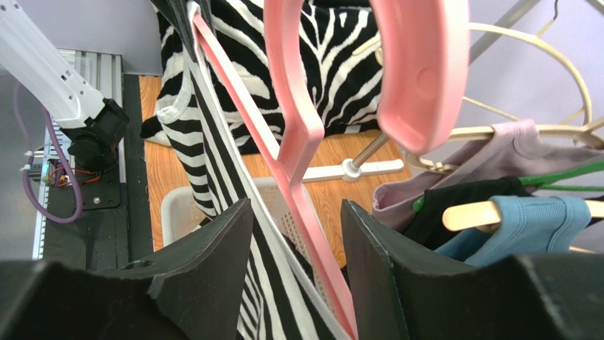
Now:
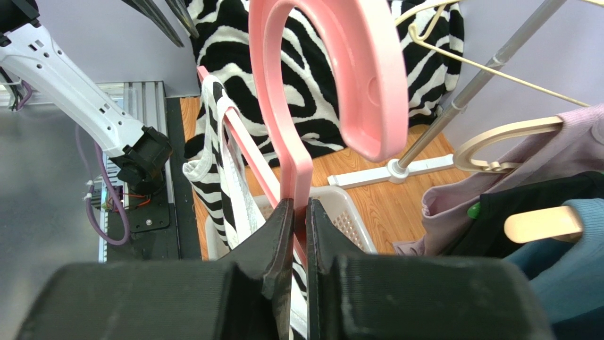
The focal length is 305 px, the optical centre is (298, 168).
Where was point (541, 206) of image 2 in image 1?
[471, 202]
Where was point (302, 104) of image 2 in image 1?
[267, 96]
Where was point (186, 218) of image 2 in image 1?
[138, 199]
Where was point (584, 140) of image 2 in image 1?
[508, 149]
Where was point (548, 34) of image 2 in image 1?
[487, 61]
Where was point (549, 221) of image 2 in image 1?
[478, 212]
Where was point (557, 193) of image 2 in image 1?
[485, 192]
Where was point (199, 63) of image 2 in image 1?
[164, 42]
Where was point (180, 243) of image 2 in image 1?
[130, 225]
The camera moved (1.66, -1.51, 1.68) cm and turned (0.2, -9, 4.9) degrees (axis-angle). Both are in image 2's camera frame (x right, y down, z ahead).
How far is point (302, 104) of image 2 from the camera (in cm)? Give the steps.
Same point in image 1: (267, 96)
Lens distortion: small
Corrected for the turn = (267, 96) rotated by (-0.2, 9, -4.9) degrees = (309, 98)
Parallax in x = 309 - 302 = 7 px, too small to triangulate
Depth ≈ 66.0 cm
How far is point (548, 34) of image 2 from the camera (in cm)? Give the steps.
Same point in image 1: (487, 61)
Lens distortion: small
Corrected for the turn = (487, 61) rotated by (-0.2, 9, -4.9) degrees = (549, 30)
Parallax in y = 30 - 34 = -4 px, too small to triangulate
Depth ≈ 60.1 cm
